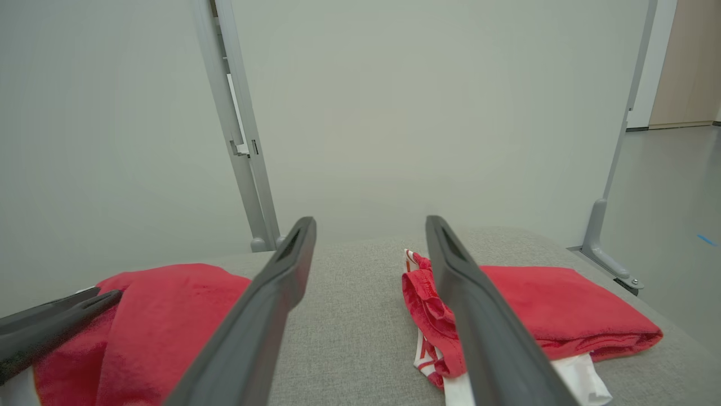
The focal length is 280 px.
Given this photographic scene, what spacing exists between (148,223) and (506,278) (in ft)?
2.74

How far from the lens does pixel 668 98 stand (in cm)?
223.2

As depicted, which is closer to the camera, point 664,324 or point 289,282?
point 289,282

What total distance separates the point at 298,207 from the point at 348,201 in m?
0.13

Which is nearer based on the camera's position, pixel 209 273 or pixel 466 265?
pixel 466 265

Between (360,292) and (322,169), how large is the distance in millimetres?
424

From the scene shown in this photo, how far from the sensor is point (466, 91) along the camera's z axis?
65.8cm

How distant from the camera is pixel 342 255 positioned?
16.49 inches

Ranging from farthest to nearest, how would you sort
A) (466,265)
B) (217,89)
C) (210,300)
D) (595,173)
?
1. (595,173)
2. (217,89)
3. (210,300)
4. (466,265)

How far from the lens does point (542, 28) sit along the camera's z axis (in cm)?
62.2

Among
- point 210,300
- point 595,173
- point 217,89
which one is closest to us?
point 210,300

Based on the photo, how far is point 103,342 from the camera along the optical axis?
18.4cm

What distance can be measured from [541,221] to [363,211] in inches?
21.15

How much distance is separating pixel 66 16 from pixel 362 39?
62.9cm

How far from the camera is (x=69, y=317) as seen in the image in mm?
187

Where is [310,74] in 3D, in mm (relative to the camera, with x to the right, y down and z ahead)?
(-110, -284, 616)

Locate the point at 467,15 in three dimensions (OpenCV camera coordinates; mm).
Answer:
(238, -410, 600)

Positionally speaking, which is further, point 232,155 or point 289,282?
point 232,155

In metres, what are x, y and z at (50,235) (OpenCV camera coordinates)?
(-0.838, 0.093, 0.711)

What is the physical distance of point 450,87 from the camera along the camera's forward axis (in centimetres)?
65.2

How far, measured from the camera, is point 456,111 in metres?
0.68

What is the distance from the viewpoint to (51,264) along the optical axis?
741 mm

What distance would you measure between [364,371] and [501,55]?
2.324ft
